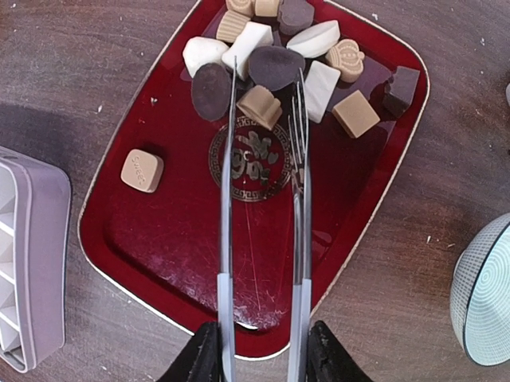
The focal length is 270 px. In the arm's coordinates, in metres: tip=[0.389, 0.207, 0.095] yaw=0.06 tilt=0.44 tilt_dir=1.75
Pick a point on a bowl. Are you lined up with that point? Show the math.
Bowl: pixel (480, 286)
Where the gripper would land: (269, 273)
Gap right in the image ≈ 0.170 m
Gap up in the image ≈ -0.024 m
Image right, in the arm's axes = (cos(yaw), sin(yaw)) = (cos(0.06), sin(0.06)) = (0.998, 0.060)
Image up, in the arm's axes = (-sin(yaw), cos(yaw)) = (-0.060, 0.998)
Move = gap right · image right + gap up · image up = 0.170 · (0.998, 0.060) + (-0.024) · (-0.060, 0.998) = (0.171, -0.014) m
New position = tip + move = (0.389, 0.207) + (0.171, -0.014) = (0.560, 0.193) m
Distance to move = √(0.171² + (-0.014)²) = 0.172 m
Lined up (within 0.02 m)? 0.172 ≥ 0.02, so no
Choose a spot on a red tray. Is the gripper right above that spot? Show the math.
Red tray: pixel (151, 242)
Where the gripper would land: (269, 273)
Gap right in the image ≈ -0.081 m
Gap up in the image ≈ 0.020 m
Image right, in the arm's axes = (cos(yaw), sin(yaw)) = (cos(0.06), sin(0.06)) = (0.998, 0.060)
Image up, in the arm's axes = (-sin(yaw), cos(yaw)) = (-0.060, 0.998)
Move = gap right · image right + gap up · image up = -0.081 · (0.998, 0.060) + 0.020 · (-0.060, 0.998) = (-0.082, 0.015) m
New position = tip + move = (0.389, 0.207) + (-0.082, 0.015) = (0.307, 0.222) m
Distance to move = √((-0.082)² + 0.015²) = 0.083 m
Lined up (within 0.02 m)? 0.083 ≥ 0.02, so no
